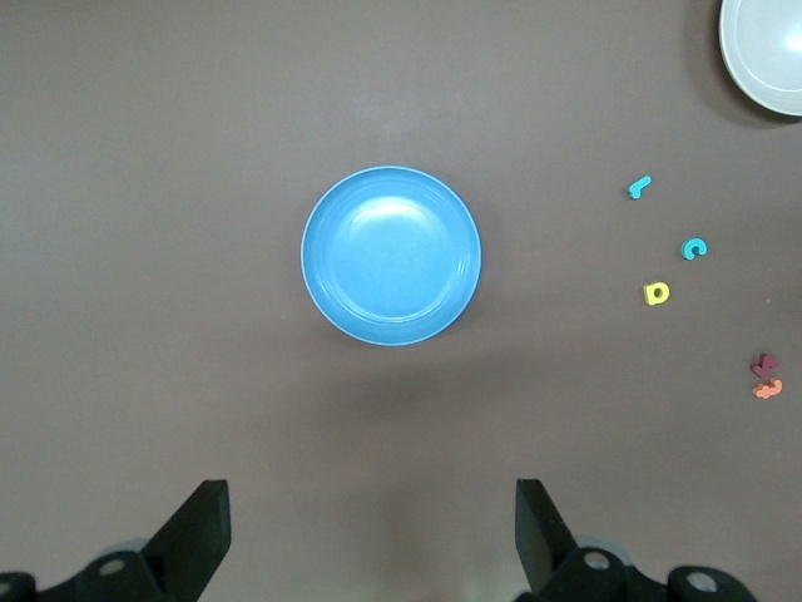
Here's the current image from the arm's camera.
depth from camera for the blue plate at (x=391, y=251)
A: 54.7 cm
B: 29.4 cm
A: 54.7 cm
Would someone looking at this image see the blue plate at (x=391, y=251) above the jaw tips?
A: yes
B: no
A: yes
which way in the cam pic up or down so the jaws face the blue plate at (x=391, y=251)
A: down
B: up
B: up
